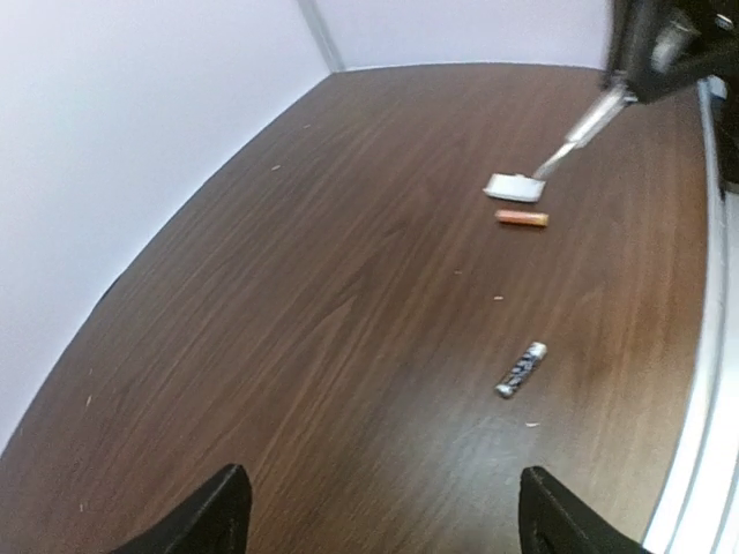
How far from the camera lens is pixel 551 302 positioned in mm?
263

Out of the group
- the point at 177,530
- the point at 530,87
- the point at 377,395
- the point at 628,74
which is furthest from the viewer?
the point at 530,87

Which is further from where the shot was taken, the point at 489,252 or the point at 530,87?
the point at 530,87

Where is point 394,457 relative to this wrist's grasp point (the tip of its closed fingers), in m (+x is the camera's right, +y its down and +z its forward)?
(0.009, 0.056, 0.143)

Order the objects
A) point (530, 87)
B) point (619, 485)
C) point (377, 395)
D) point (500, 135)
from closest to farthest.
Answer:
point (619, 485)
point (377, 395)
point (500, 135)
point (530, 87)

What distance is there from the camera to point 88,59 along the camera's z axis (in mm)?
416

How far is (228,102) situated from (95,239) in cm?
34.6

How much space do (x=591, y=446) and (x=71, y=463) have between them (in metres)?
0.519

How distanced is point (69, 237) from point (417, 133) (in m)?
0.551

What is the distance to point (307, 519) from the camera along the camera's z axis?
0.738 feet

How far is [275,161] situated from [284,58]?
1.036ft

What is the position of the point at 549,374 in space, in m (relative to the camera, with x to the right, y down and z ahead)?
(0.111, 0.056, 0.233)

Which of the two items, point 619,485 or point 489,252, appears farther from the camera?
point 489,252

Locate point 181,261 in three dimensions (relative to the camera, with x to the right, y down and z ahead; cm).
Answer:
(-26.8, -3.7, 48.2)

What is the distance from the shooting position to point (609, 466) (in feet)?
0.602

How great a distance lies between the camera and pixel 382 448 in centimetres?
24.2

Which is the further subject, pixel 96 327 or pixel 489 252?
pixel 96 327

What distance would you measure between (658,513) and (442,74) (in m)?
0.634

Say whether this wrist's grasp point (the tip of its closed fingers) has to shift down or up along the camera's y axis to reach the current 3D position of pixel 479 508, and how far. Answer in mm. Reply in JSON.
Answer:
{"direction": "down", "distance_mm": 75}

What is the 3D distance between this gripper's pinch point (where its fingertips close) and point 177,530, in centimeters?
5.3

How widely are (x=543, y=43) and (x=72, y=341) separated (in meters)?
0.891

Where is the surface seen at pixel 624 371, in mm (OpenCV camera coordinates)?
(158, 53, 214)

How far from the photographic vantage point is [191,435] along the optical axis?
298 millimetres

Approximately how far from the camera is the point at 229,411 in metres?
0.302

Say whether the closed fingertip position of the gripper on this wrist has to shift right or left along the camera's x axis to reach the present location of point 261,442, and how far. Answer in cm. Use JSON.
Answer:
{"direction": "left", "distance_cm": 9.1}

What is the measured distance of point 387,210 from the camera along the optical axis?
388 mm

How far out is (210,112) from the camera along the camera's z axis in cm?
61.7
